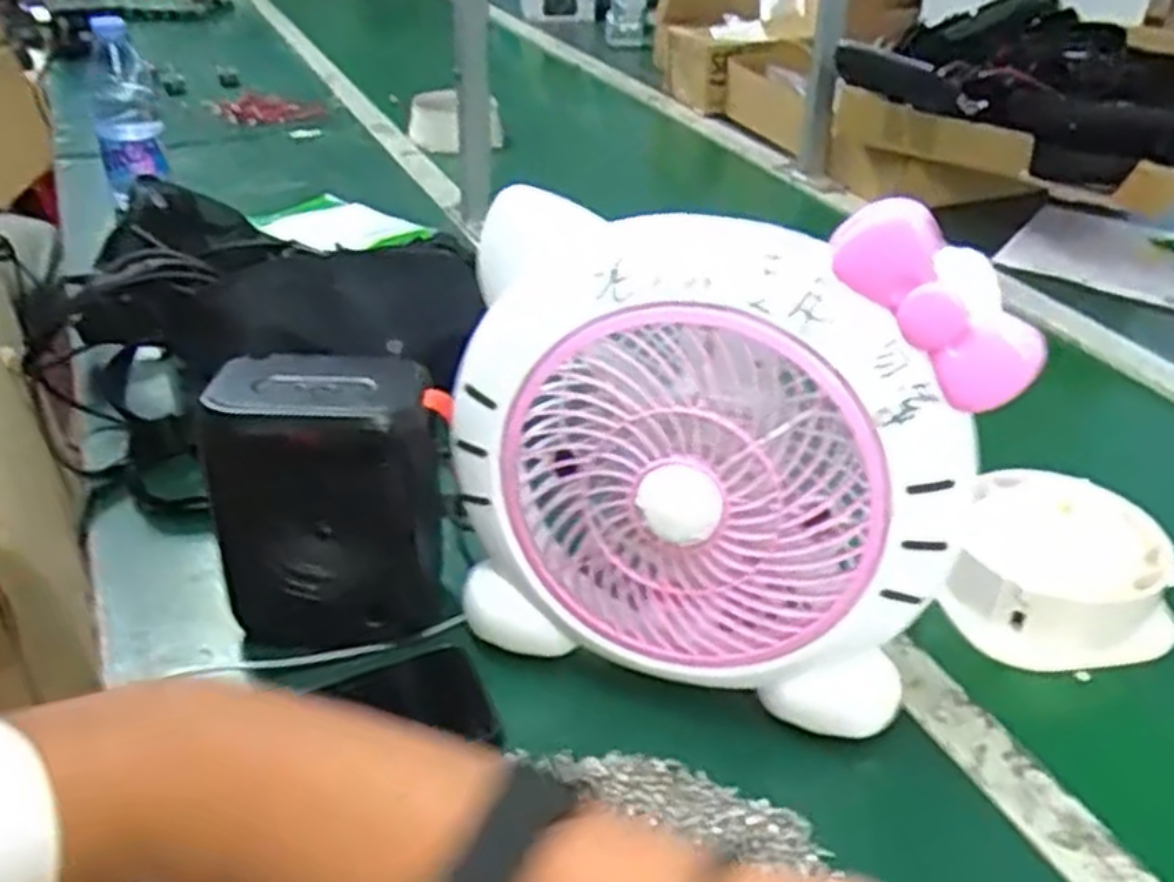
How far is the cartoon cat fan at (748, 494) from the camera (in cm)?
52.9
